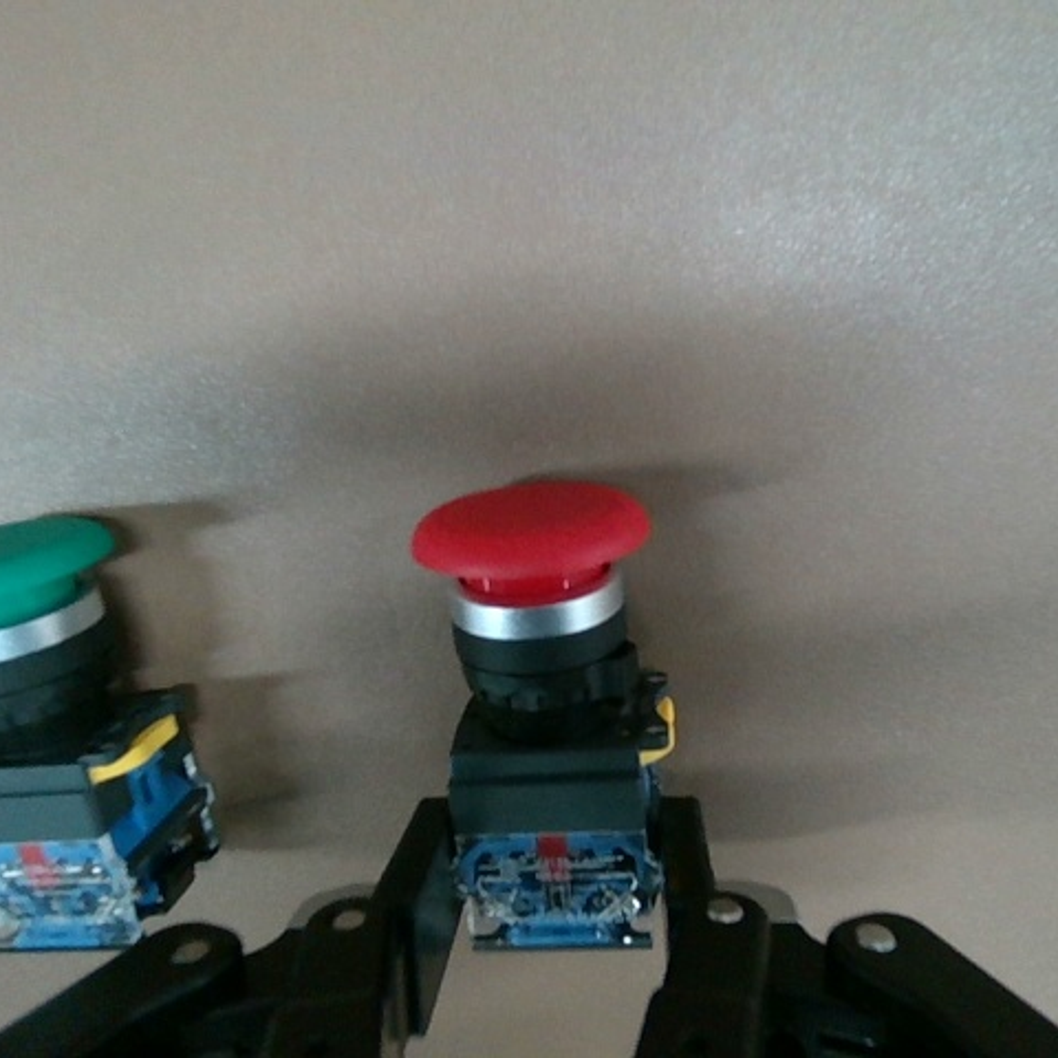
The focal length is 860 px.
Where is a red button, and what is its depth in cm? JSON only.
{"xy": [536, 541], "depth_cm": 13.5}
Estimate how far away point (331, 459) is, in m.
0.160
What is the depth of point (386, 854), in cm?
18.2
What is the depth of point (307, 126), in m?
0.145
